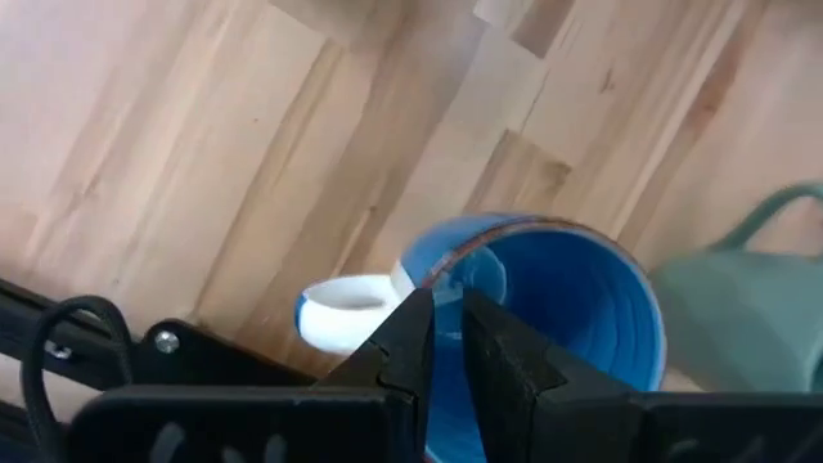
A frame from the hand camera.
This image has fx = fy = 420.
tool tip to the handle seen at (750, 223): 9.3 in
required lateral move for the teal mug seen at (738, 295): right
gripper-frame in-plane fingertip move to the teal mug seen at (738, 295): right by 5.2 in, then down by 1.2 in
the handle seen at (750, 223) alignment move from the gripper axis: right by 7.5 in, then down by 0.9 in
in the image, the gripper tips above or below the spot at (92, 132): below
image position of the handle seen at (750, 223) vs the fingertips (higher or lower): higher
